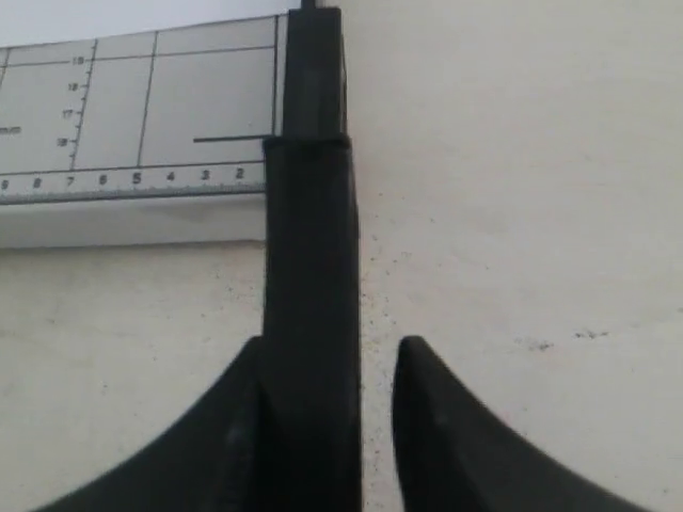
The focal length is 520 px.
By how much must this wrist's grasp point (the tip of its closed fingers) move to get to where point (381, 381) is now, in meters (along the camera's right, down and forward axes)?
(0.013, 0.013, 0.040)

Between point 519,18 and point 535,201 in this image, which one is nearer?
point 535,201

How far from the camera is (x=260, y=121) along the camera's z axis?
15.4cm

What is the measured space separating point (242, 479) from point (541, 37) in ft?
0.614

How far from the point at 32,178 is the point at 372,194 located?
105 millimetres

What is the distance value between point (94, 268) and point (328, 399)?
129 millimetres

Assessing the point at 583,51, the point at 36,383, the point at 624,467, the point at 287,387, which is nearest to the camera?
the point at 287,387

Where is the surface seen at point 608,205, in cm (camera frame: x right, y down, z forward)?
(8.7, -0.9, 17.1)

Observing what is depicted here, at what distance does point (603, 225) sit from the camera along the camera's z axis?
169 millimetres

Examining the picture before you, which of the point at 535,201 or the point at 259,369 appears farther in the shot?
the point at 535,201

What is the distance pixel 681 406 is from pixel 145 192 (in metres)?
0.162

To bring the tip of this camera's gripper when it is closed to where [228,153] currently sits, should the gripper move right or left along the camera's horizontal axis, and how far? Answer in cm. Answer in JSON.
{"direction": "left", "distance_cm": 3.1}

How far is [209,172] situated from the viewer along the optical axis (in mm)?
149

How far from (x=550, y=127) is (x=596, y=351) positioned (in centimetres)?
7.7

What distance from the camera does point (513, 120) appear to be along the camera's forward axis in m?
0.186

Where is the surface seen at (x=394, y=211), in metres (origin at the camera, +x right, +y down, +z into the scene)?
(0.019, -0.007, 0.179)

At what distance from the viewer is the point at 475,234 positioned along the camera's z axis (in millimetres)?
173

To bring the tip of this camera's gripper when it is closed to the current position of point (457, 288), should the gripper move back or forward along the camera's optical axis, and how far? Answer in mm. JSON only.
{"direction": "forward", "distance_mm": 47}

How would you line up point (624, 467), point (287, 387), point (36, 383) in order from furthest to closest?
point (36, 383) > point (624, 467) > point (287, 387)

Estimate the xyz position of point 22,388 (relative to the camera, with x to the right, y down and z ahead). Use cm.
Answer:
(-10.2, 5.0, 17.2)

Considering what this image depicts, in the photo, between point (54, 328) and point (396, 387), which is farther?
point (54, 328)

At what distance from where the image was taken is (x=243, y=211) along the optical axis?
0.497ft

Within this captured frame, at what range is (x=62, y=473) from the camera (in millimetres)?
161

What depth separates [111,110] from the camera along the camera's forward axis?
0.161 meters

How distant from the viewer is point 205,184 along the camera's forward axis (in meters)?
0.148

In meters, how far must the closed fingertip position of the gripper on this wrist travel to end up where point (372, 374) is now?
0.043

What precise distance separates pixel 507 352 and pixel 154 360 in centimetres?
11.1
